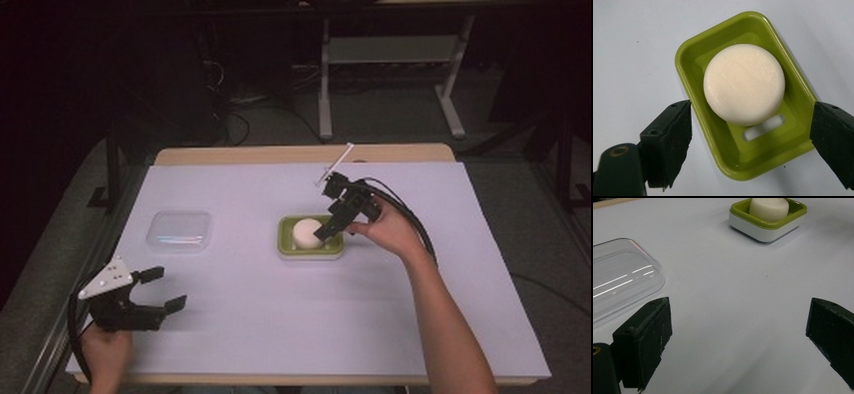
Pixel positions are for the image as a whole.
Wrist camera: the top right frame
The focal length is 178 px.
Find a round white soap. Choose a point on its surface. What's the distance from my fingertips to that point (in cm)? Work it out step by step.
Where the fingertips would meet: pixel (747, 108), depth ≈ 11.2 cm
Round white soap: pixel (744, 83), depth ≈ 13.4 cm
Forward = object depth − fingertip depth = 13.4 − 11.2 = 2.2 cm
Right of the fingertips ≈ -0.1 cm
Down from the fingertips ≈ -1.7 cm
Straight-line distance = √(forward² + right² + down²) = √(2.2² + (-0.1)² + (-1.7)²) = 2.8 cm
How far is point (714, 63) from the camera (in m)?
0.139
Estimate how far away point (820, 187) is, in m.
0.154
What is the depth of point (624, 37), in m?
0.212
